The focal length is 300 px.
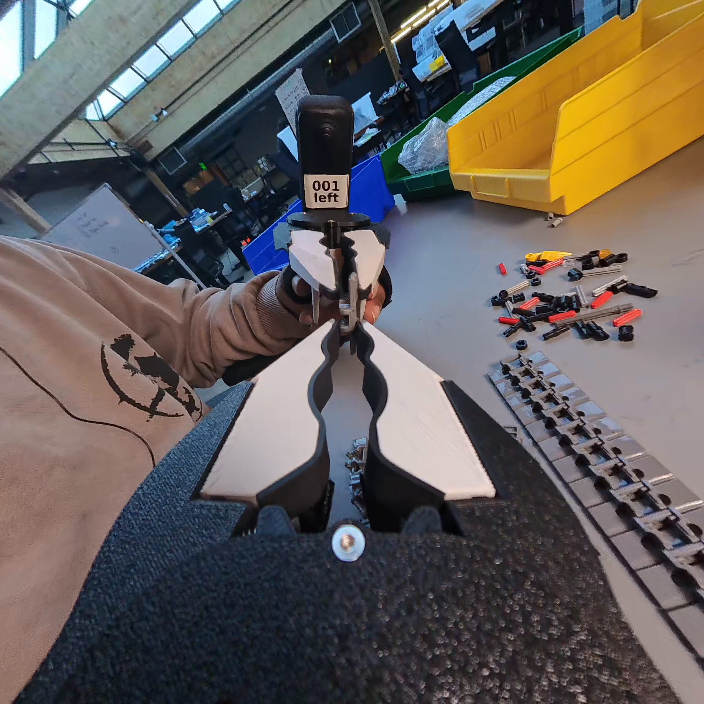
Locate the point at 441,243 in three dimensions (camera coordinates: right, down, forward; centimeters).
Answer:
(12.3, -14.9, 40.7)

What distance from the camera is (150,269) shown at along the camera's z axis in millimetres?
2774

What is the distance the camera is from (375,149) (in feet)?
7.768

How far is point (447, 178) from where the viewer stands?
47.6cm

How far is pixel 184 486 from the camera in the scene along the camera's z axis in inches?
2.53

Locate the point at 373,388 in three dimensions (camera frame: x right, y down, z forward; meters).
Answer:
(0.008, 0.013, 0.105)

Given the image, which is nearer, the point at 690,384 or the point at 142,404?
the point at 690,384

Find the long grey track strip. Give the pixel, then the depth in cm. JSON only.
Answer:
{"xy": [594, 457], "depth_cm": 14.7}

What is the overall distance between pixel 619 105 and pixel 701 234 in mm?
133

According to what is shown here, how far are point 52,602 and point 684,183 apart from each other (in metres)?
0.550

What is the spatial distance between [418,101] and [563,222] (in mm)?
4665

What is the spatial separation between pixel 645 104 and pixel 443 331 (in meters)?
0.255

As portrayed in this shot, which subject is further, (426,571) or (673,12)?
(673,12)

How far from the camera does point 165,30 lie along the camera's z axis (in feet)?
11.888

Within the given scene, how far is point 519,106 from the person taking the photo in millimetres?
408

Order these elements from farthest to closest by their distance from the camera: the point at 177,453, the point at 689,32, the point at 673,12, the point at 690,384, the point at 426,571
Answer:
1. the point at 673,12
2. the point at 689,32
3. the point at 690,384
4. the point at 177,453
5. the point at 426,571

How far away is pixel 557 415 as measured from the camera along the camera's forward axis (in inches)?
6.63

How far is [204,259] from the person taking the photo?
3546 mm
